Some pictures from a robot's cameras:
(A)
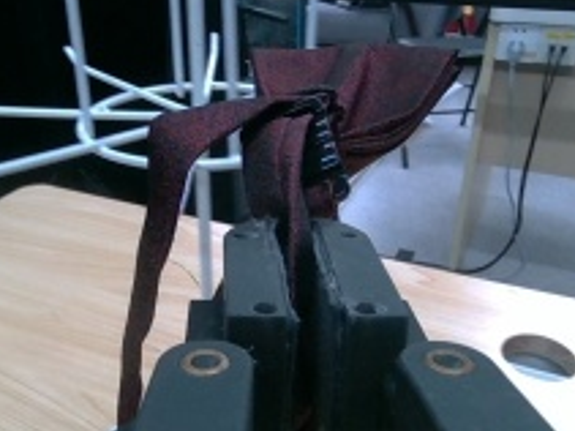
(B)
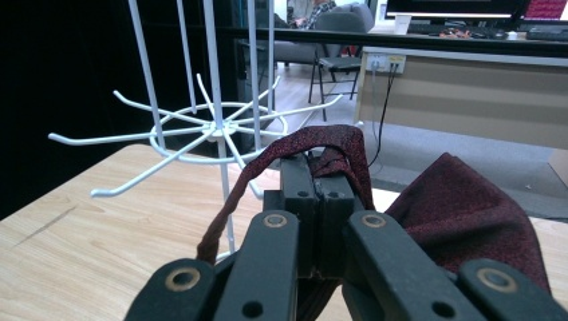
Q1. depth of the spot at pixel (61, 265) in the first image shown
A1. about 51.5 cm

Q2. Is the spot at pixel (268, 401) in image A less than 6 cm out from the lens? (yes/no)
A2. no

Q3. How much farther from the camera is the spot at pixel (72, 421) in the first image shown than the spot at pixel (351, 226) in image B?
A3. 28.5 cm

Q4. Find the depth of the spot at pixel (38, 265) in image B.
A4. about 35.6 cm

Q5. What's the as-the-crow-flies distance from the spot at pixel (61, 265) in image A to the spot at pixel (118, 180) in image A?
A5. about 110.0 cm

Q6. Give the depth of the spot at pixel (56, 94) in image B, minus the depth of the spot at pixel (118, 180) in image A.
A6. -57.0 cm

